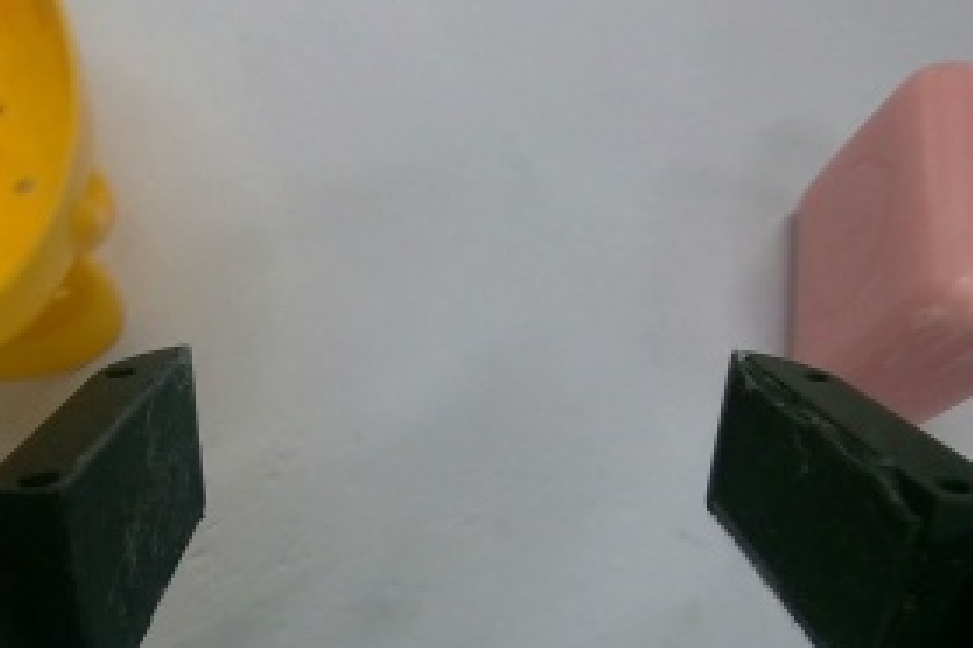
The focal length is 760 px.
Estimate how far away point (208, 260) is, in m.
0.185
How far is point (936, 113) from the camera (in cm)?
16.7
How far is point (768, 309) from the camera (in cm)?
20.2
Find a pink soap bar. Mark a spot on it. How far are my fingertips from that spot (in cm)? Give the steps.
Where the fingertips would meet: at (443, 384), depth ≈ 10.8 cm
Pink soap bar: at (932, 295), depth ≈ 14.6 cm
Ahead = object depth − fingertip depth = 14.6 − 10.8 = 3.8 cm
Right of the fingertips ≈ 9.6 cm
Down from the fingertips ≈ -1.9 cm
Distance = √(ahead² + right² + down²) = √(3.8² + 9.6² + (-1.9)²) = 10.5 cm
